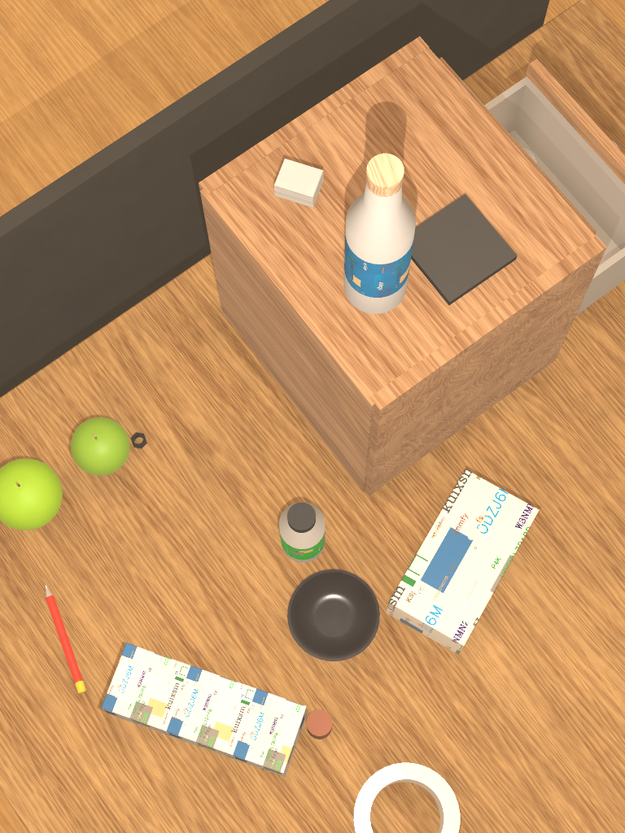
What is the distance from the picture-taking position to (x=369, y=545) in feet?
5.199

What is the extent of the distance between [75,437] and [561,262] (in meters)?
0.578

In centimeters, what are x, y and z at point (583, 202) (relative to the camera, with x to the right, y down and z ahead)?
(32.3, -25.6, 168.0)

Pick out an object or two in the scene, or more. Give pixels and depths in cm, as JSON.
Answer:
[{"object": "box", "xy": [461, 561], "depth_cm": 151.1}, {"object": "tile", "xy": [459, 250], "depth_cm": 134.2}]

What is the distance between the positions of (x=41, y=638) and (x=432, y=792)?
1.502ft

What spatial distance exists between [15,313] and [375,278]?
561 mm

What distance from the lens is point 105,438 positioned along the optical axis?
156.3 centimetres

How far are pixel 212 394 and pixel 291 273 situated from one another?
330 millimetres

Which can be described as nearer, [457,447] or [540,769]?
[540,769]

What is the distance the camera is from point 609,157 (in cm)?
157.5

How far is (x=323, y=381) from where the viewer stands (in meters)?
1.421

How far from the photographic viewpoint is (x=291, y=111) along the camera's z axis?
5.510 ft

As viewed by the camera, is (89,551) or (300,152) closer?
(300,152)

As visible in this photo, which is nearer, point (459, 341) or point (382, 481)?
point (459, 341)

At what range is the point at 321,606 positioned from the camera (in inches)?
61.41

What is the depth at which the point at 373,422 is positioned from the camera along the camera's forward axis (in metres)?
1.359

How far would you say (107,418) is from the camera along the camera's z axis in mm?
1587

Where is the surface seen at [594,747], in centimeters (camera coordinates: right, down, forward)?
(30.3, 35.6, 151.5)
